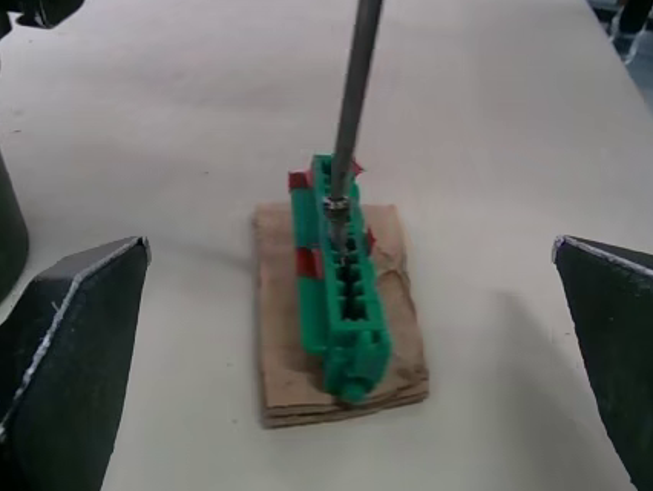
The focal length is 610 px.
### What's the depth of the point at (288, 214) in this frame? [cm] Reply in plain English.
The distance from the camera to the point at (288, 214) is 12.2 cm.

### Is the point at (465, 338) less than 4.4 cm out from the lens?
No.

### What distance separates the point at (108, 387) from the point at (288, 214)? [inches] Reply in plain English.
The distance from the point at (108, 387) to the point at (288, 214) is 2.0 in.

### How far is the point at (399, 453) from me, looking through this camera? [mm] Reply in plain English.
Measured from the camera, the point at (399, 453) is 92 mm away.

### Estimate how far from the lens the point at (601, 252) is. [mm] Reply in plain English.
From the lens, the point at (601, 252) is about 90 mm away.

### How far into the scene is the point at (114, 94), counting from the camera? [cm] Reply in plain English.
The distance from the camera to the point at (114, 94) is 15.1 cm.

